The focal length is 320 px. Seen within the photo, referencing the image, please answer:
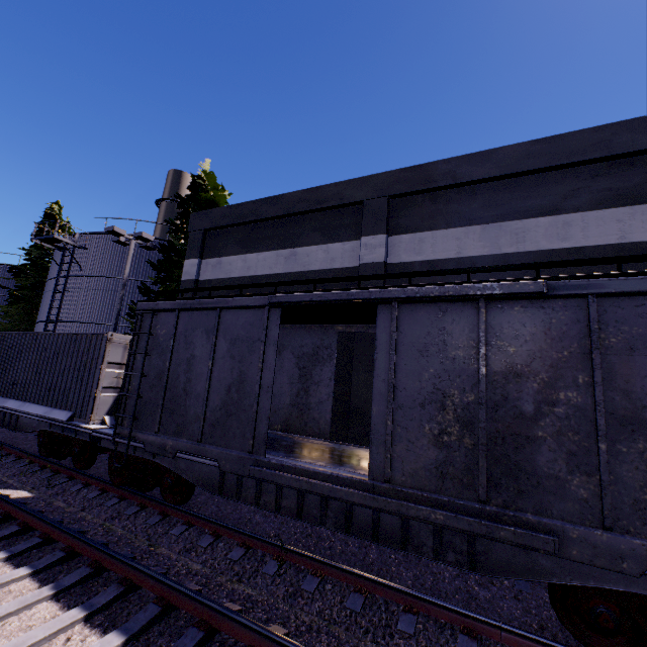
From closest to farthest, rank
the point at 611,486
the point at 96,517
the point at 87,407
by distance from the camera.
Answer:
the point at 611,486 → the point at 96,517 → the point at 87,407

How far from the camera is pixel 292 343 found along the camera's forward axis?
974 centimetres

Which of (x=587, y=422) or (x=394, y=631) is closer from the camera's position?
(x=587, y=422)

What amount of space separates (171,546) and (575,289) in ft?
26.5

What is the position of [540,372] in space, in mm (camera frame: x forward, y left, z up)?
(4477, -3001, -678)

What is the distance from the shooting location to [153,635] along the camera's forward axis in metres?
3.96

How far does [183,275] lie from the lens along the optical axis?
15.5 meters

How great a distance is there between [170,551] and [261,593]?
83.6 inches

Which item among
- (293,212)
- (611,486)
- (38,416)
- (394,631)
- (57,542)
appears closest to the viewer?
(611,486)

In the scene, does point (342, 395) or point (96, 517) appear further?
point (342, 395)

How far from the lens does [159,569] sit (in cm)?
513

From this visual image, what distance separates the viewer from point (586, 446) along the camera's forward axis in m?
4.11

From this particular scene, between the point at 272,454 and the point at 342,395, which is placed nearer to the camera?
the point at 272,454

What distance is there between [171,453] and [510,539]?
640 cm

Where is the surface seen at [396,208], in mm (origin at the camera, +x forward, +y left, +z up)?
(11586, -2625, 4109)

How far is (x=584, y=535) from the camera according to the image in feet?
12.9

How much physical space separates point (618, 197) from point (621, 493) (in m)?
8.58

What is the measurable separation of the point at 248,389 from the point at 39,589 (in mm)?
3934

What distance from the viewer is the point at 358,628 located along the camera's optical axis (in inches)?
176

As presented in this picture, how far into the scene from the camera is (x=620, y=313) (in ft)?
13.9

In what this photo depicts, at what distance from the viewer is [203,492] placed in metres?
8.79

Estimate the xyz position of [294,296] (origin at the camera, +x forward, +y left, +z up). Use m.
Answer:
(6.31, 0.56, 0.52)

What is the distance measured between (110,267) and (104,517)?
18.7 meters
